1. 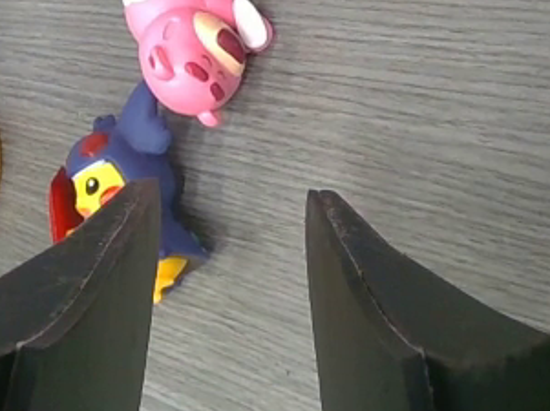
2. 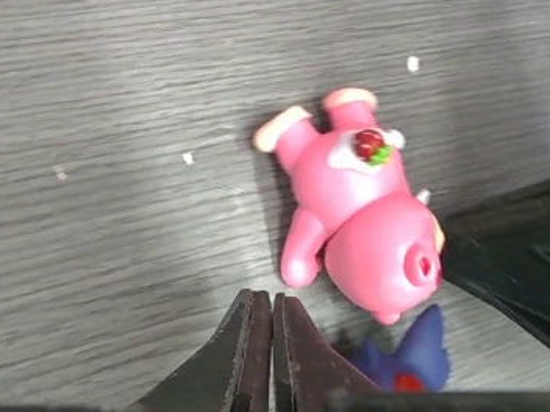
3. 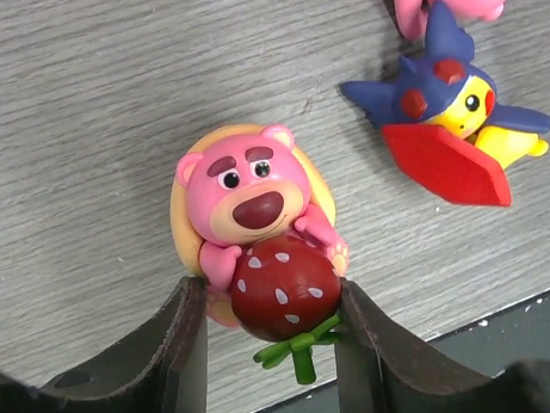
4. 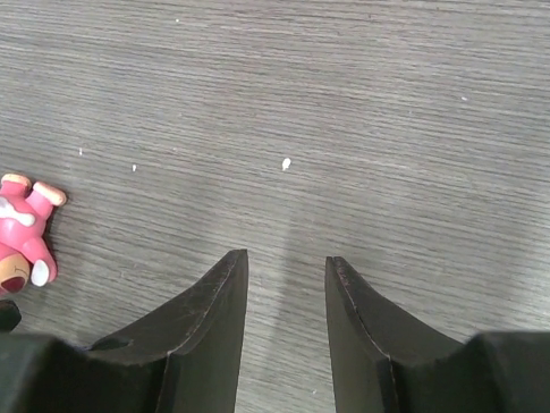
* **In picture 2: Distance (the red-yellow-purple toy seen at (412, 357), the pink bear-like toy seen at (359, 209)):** 4.5 cm.
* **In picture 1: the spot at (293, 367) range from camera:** 23.1 cm.
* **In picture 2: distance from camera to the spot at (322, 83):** 19.0 cm.
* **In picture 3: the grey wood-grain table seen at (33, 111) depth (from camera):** 16.7 cm.
